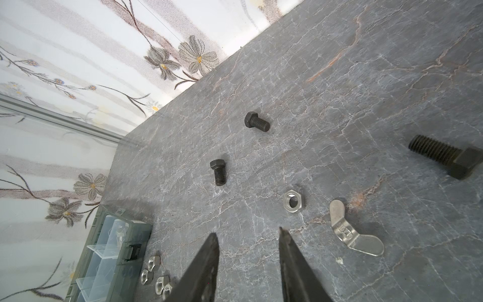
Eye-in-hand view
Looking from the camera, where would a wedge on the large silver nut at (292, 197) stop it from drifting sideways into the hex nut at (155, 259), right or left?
left
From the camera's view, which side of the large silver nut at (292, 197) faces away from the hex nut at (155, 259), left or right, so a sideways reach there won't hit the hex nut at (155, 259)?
right
